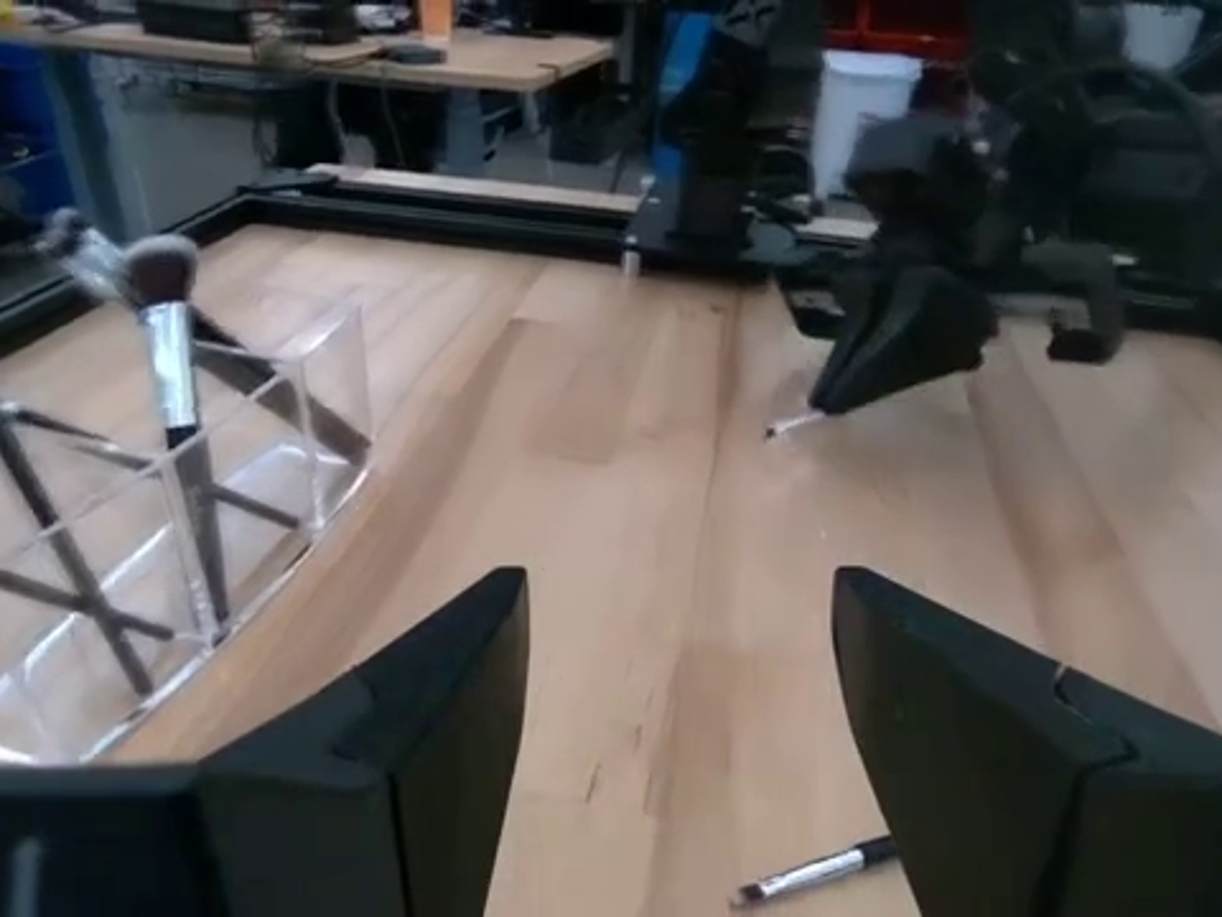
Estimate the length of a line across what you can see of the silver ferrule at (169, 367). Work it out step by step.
Physical size ≈ 4.4 cm
Endpoints: (164, 303), (174, 425)
Size in pixels = √((174 − 164)² + (425 − 303)²) = 122 px
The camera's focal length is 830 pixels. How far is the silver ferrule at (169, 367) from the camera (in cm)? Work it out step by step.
Distance = focal length × physical size ÷ size in pixels = 830 × 4.4 ÷ 122 = 29.9 cm
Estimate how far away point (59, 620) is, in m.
0.274
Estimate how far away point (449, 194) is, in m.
0.675
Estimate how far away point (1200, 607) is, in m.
0.332
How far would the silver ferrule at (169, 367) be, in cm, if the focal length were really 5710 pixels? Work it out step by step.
Distance = focal length × physical size ÷ size in pixels = 5710 × 4.4 ÷ 122 = 205.9 cm
